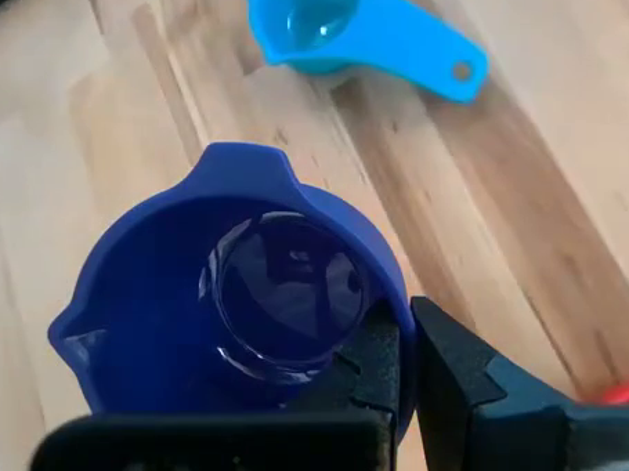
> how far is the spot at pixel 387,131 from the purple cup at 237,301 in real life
approx 0.150 metres
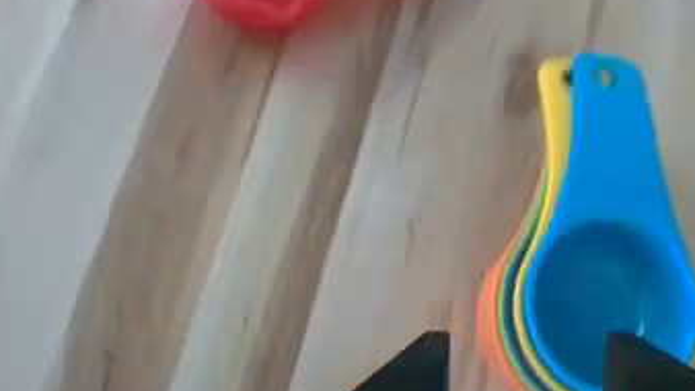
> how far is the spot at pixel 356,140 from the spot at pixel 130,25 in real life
approx 0.108 metres
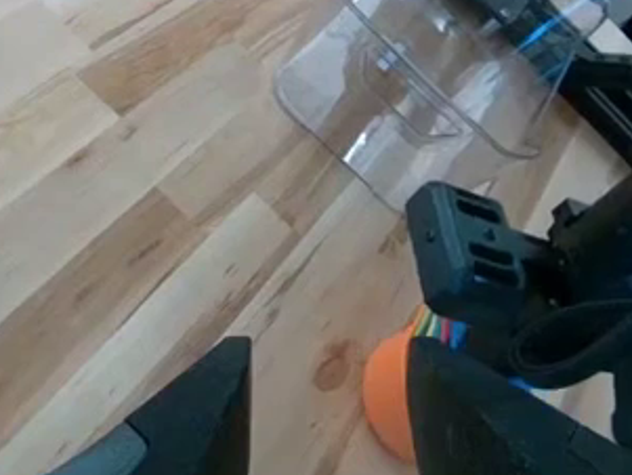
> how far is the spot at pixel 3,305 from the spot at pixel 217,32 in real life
approx 0.248 metres
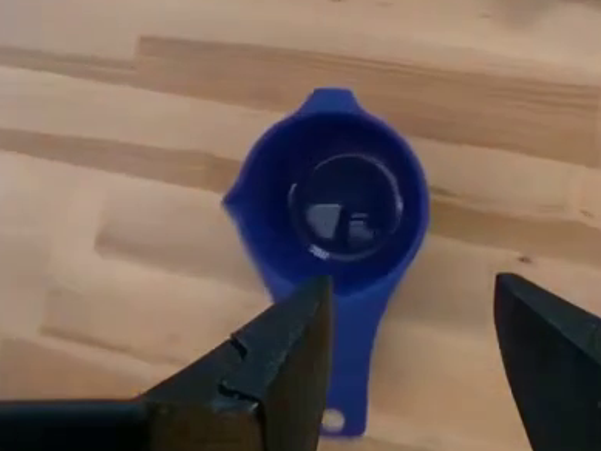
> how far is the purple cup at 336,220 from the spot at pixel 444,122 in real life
approx 0.068 metres
